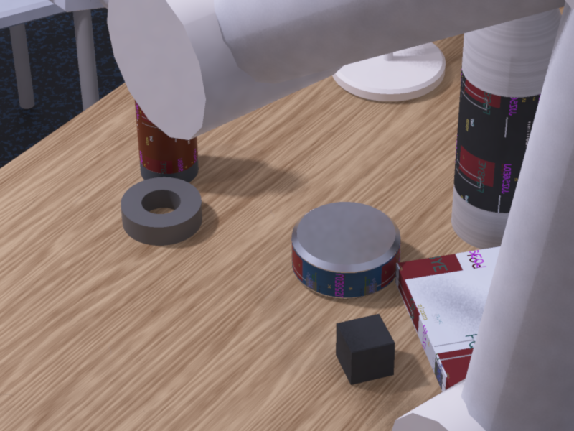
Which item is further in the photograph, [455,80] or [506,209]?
[455,80]

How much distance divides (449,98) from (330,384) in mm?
380

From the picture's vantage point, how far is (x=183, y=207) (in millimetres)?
1337

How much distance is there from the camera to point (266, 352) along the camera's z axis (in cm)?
123.1

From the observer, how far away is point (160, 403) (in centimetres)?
119.1

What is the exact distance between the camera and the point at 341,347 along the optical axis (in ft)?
3.962

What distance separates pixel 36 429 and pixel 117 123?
1.221 feet

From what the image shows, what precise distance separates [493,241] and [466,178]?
58 millimetres

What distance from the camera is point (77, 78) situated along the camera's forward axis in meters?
3.201

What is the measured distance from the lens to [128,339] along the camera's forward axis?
4.080ft

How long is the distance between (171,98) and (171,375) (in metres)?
0.362

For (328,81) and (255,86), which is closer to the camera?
(255,86)

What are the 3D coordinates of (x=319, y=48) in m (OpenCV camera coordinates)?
(0.016, -0.083, 0.819)

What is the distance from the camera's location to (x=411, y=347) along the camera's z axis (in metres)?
1.234

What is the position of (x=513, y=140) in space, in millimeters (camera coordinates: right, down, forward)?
(171, -57, 1249)

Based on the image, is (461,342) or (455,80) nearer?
(461,342)

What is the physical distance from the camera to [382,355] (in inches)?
47.02
